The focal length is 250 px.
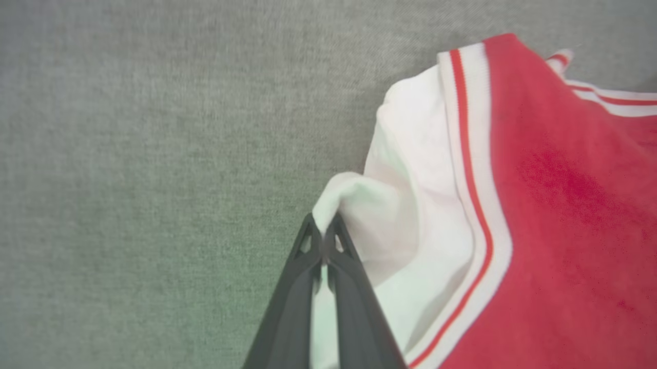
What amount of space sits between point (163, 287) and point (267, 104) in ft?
0.315

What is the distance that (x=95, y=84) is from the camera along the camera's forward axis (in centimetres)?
10.3

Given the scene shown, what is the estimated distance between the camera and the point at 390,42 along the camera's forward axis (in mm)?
119

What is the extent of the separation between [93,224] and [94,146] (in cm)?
3.5

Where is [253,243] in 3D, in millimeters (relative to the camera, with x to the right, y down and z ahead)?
(-35, 30, 114)

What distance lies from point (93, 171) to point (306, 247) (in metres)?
0.103

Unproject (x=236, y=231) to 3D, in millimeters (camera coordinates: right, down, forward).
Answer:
(-42, 25, 112)

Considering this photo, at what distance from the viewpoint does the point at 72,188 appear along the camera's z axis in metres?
0.104

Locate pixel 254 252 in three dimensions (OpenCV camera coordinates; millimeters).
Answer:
(-34, 35, 114)

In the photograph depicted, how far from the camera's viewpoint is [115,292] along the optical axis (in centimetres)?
10.8

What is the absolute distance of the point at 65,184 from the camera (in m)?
0.103

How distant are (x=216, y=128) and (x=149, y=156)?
0.032 meters

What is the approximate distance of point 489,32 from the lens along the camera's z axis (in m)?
0.127

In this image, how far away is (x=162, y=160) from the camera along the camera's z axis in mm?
107

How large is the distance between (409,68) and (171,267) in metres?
0.145

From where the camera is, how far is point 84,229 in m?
0.105

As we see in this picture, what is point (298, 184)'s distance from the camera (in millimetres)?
115

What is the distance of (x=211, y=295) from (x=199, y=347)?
27mm
